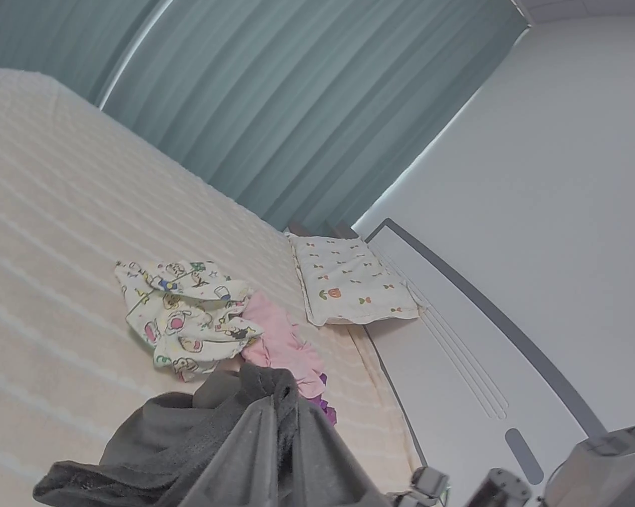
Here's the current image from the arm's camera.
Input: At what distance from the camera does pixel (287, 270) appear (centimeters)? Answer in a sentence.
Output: It's about 104.9 cm away.
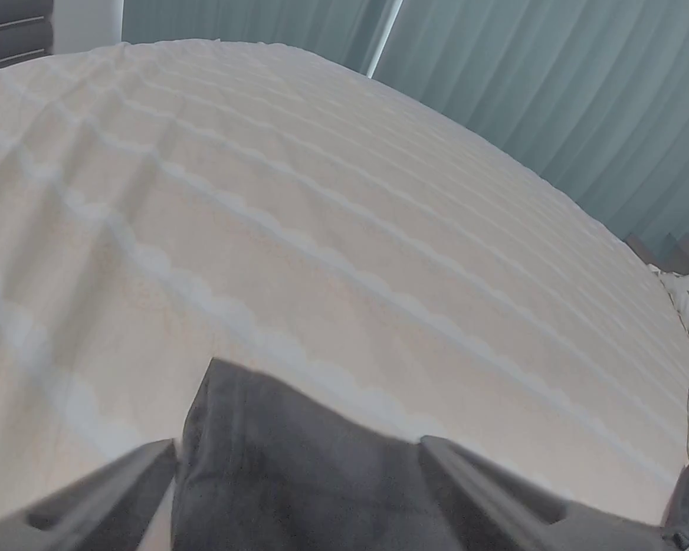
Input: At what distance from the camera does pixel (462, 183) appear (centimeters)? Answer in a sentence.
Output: It's about 44.5 cm away.
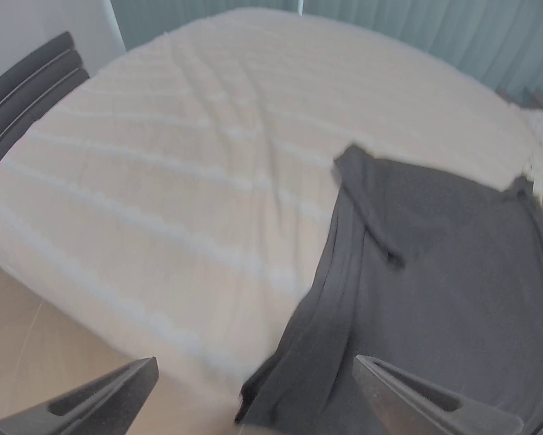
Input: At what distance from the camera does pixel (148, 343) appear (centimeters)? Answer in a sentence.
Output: It's about 13.2 cm away.
